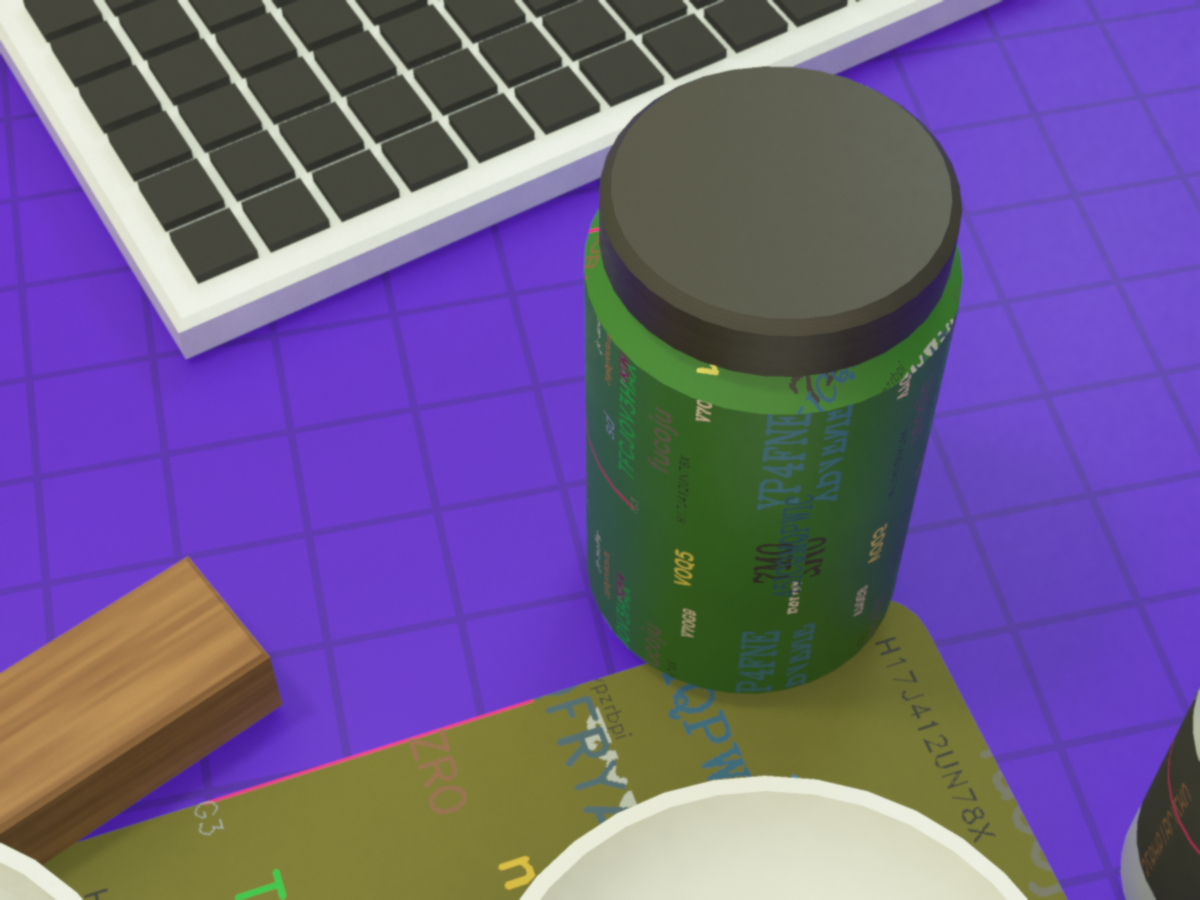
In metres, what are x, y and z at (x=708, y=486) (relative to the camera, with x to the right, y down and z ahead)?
(0.020, 0.007, 0.364)

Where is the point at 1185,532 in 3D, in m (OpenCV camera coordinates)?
(0.132, 0.019, 0.455)

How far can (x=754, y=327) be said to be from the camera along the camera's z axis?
12.99 inches

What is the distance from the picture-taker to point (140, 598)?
0.42 meters

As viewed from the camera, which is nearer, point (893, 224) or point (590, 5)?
point (893, 224)

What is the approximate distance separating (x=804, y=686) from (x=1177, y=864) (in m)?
0.09

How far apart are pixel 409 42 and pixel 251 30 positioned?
4.1 cm

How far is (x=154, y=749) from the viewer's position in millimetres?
405

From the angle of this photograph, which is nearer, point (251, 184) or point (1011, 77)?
point (251, 184)

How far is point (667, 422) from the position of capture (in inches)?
13.97

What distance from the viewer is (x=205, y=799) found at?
417 millimetres

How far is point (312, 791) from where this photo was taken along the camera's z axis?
417 mm

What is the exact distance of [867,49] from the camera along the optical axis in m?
0.54

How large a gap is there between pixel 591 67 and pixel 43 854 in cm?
23.8

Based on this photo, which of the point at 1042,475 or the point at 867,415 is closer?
the point at 867,415

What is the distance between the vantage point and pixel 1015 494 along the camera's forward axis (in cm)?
46.1

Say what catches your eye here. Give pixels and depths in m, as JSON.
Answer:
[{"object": "jar", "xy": [762, 370], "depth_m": 0.338}]

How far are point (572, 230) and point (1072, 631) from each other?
160 millimetres
